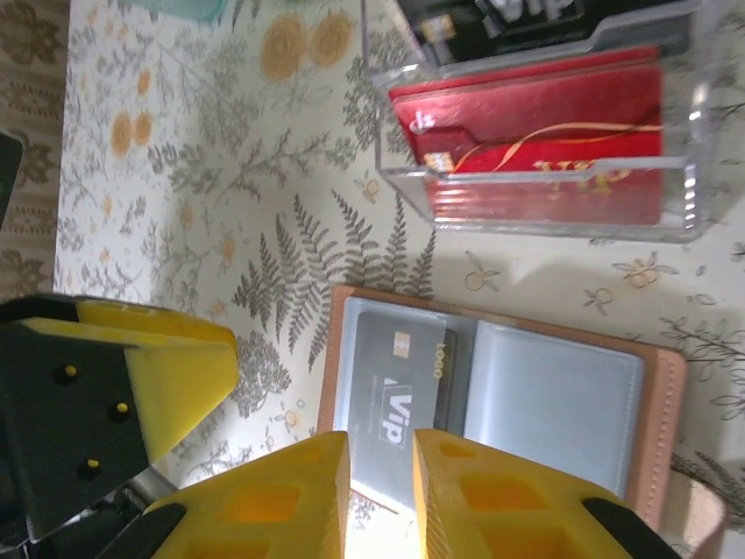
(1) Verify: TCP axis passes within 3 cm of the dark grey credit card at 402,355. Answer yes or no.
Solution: No
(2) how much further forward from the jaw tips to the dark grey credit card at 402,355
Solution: About 10 cm
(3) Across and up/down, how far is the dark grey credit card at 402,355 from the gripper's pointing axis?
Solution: Right by 1 cm, down by 5 cm
